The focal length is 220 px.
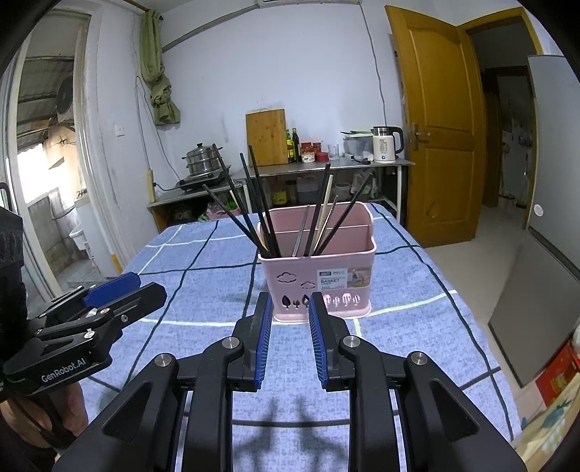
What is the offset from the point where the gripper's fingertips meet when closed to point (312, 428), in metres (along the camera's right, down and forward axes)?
(0.024, 0.151, 0.040)

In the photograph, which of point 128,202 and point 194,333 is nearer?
point 194,333

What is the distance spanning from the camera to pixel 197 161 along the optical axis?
138.6 centimetres

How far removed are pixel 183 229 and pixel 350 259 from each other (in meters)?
0.628

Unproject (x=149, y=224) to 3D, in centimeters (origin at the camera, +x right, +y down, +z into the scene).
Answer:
(-100.3, -14.4, 139.3)

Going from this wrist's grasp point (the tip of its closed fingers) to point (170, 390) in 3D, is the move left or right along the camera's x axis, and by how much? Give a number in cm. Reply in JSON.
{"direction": "left", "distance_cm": 4.0}

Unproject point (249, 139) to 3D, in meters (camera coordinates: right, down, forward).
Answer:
(-0.306, -0.818, 1.595)

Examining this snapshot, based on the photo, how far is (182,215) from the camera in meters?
1.534

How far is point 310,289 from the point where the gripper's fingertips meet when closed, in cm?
16.3

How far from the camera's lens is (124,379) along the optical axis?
0.732 ft

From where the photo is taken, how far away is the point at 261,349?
80 mm

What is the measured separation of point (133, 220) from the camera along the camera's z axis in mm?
1230

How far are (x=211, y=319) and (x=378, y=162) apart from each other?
4.287 feet

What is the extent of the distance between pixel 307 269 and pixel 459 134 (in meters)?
1.761

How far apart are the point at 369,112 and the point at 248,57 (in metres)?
1.071

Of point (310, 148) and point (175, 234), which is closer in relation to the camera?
point (175, 234)

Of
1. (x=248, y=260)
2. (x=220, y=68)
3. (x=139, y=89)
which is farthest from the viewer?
(x=220, y=68)

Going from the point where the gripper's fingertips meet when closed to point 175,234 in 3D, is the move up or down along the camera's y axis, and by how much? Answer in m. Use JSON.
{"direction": "up", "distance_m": 0.069}

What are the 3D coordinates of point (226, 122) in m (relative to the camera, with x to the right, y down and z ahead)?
(-0.495, -0.978, 1.558)

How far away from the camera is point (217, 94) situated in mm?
1441

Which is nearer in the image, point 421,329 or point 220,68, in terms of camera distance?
point 421,329

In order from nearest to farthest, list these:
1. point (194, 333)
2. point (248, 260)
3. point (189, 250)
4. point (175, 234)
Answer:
point (194, 333)
point (248, 260)
point (189, 250)
point (175, 234)

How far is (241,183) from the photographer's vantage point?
4.378ft

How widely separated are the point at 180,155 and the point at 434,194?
2.096m

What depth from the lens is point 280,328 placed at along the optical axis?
307 millimetres

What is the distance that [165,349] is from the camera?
0.284 meters

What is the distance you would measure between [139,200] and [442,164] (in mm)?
2185
